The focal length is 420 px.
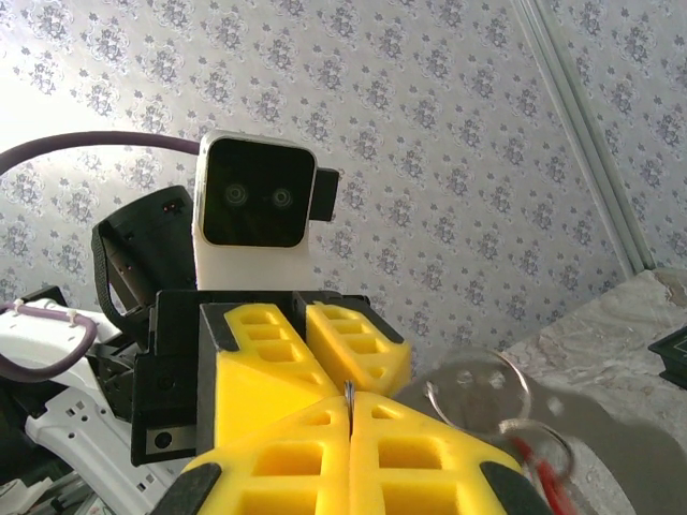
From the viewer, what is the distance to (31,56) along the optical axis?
63.8 centimetres

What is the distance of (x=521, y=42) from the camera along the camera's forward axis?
71.6 cm

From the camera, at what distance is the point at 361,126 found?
707 mm

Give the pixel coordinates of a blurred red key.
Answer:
[543, 471]

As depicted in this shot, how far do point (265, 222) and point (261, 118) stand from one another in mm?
567

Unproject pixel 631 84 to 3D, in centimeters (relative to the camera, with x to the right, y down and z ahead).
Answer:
(42.9, -26.0, 62.1)

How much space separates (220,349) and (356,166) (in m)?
0.63

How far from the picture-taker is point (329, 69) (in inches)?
27.18

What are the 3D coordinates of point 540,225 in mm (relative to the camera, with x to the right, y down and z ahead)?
(358, -59, 764)

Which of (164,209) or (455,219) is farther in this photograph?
(455,219)

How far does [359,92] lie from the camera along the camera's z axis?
700 millimetres

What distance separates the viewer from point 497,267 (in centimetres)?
76.4

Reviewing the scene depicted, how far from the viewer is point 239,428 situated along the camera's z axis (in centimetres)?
10.4

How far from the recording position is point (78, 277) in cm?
68.4

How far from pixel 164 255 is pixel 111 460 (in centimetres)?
31.3

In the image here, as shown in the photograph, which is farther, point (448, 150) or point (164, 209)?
point (448, 150)

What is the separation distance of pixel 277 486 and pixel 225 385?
0.168 ft

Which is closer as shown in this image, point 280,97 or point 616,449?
point 616,449
